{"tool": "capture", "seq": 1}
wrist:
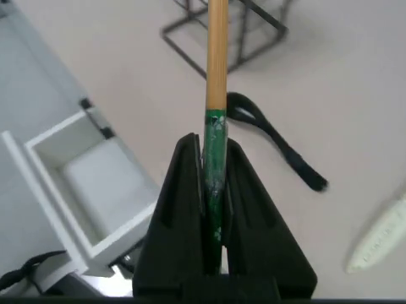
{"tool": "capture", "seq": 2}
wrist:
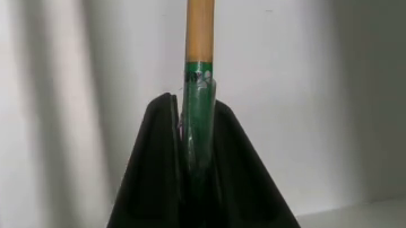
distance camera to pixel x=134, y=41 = 0.300 meters
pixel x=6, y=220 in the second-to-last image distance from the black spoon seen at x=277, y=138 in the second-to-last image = 1.125 meters
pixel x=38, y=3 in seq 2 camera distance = 0.143 meters
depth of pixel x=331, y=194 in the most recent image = 0.332 meters
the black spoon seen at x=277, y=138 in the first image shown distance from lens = 0.346 meters
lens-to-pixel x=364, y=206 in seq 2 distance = 0.326 meters
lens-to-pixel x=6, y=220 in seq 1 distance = 1.023 meters
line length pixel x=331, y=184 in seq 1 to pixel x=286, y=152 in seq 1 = 0.077 meters
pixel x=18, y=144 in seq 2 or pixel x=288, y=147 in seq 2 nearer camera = pixel x=18, y=144 in seq 2
